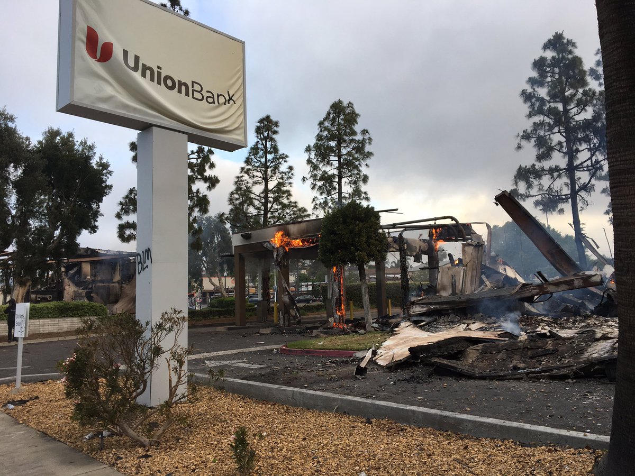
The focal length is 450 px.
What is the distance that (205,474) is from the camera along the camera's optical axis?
3.75 metres

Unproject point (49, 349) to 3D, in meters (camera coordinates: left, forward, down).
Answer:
(9.09, 15.12, 3.79)

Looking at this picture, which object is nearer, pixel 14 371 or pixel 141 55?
pixel 141 55

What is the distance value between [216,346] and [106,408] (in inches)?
442

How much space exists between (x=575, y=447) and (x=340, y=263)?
1279cm

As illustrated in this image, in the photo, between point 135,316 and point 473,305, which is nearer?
point 135,316

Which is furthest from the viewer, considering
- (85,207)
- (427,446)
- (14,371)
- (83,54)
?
(85,207)

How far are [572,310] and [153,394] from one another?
13.5m

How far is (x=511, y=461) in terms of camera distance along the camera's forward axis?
362 centimetres

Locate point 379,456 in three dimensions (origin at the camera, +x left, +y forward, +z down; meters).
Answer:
(-0.54, 3.89, 1.91)

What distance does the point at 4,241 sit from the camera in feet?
74.6

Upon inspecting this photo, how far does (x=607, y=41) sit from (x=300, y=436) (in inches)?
170

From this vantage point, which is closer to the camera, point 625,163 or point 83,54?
point 625,163

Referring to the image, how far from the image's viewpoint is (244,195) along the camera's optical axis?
3117 centimetres

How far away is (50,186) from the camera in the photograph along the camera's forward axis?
2481cm

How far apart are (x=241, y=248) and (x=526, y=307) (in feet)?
48.3

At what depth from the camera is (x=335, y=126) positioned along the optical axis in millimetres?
30484

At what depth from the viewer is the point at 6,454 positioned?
4.53m

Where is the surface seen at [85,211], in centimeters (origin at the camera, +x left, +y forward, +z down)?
(1368, 2631, -158)

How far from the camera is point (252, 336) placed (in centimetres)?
1831

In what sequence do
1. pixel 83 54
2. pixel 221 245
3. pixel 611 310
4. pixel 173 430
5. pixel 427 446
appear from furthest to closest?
pixel 221 245, pixel 611 310, pixel 83 54, pixel 173 430, pixel 427 446

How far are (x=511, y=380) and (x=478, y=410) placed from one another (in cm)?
187

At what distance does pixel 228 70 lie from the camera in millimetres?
7695
